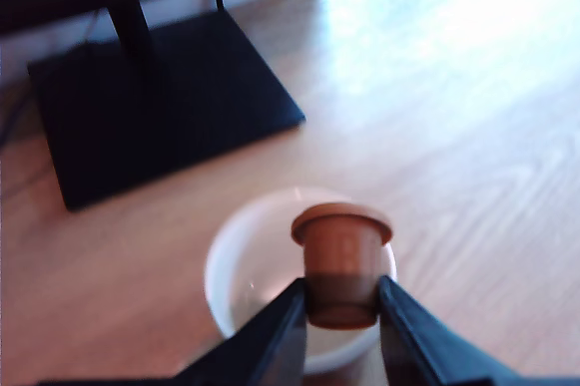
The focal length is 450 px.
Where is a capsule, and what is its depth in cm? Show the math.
Pixel: (340, 262)
Endpoints: (341, 203), (341, 329)
Size in pixels = 329 - 203 = 126 px
Actual size ≈ 3.3 cm
Depth = focal length * actual size / size in pixels = 450 * 3.3 / 126 = 11.8 cm
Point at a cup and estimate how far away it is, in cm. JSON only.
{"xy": [233, 283], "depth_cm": 21.2}
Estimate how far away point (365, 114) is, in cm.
38.2
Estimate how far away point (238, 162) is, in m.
0.349
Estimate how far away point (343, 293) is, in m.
0.115
